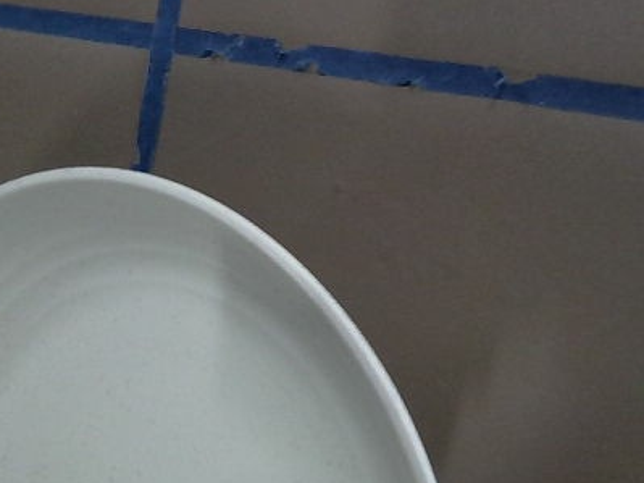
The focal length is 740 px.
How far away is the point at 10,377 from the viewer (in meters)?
0.22

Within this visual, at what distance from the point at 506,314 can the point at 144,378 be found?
107mm

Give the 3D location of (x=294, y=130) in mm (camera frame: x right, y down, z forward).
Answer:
(-9, -38, 253)

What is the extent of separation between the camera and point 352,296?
9.65 inches

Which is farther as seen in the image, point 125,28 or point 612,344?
point 125,28

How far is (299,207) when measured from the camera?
0.828ft

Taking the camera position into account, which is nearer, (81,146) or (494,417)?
(494,417)

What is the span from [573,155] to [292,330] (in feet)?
0.33

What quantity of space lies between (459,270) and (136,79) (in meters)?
0.14

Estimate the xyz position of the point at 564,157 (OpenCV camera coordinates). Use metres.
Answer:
(0.073, -0.025, 0.218)

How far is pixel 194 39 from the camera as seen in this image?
0.27 m

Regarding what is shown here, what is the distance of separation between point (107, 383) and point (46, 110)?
0.14 m

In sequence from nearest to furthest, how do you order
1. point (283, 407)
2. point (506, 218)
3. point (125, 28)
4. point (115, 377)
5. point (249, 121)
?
point (283, 407) < point (115, 377) < point (506, 218) < point (249, 121) < point (125, 28)

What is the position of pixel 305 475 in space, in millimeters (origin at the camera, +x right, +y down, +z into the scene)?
(-4, 55, 177)

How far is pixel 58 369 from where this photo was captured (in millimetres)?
211

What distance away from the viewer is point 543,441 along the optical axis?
0.22 metres

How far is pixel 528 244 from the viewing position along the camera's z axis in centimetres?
22.3

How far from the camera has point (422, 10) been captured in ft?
0.77

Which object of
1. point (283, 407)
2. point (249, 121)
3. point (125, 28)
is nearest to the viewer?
point (283, 407)

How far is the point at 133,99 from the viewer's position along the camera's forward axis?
0.28 meters

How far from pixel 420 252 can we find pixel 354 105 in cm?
5.3

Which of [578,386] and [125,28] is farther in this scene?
[125,28]

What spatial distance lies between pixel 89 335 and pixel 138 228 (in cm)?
3.6
